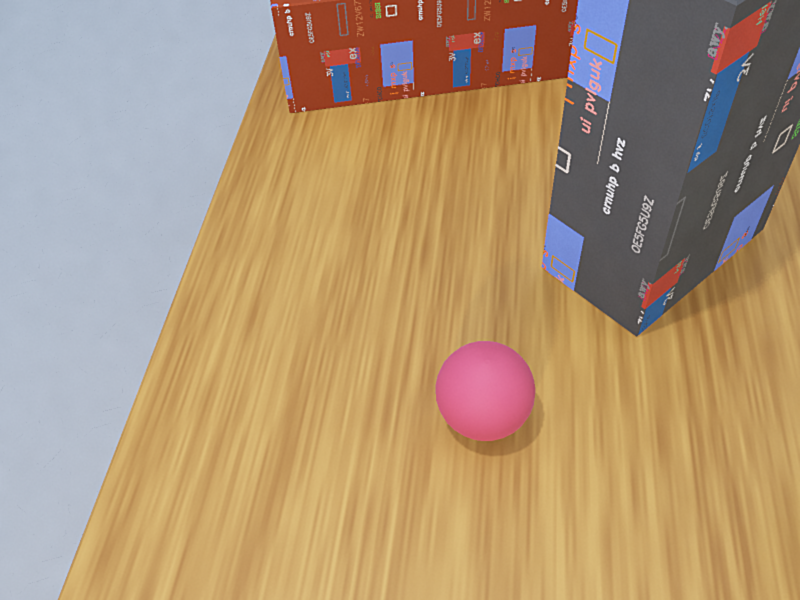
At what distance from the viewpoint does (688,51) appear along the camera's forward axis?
0.863 ft

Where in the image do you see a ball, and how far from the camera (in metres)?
(485, 390), 0.309 metres

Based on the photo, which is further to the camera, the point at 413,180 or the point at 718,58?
the point at 413,180

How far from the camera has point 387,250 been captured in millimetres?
407

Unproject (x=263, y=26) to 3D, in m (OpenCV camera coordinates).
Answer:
(-0.291, -0.583, 1.749)

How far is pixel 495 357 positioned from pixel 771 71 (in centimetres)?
14.2

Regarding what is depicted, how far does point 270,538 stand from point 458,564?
7.2 cm

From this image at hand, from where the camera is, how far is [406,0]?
0.435 meters

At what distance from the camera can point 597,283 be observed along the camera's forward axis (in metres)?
0.367

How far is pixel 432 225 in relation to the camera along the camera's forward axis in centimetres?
41.7

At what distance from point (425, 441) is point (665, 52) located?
17.3 cm

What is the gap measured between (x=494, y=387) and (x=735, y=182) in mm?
132

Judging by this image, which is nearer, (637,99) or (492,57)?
(637,99)

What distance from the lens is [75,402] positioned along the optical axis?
1.158 m

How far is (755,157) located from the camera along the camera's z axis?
333mm

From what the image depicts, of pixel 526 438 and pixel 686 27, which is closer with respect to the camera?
pixel 686 27

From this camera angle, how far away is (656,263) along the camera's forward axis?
330mm

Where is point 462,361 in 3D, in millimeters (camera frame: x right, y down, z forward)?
(24, 24, 317)
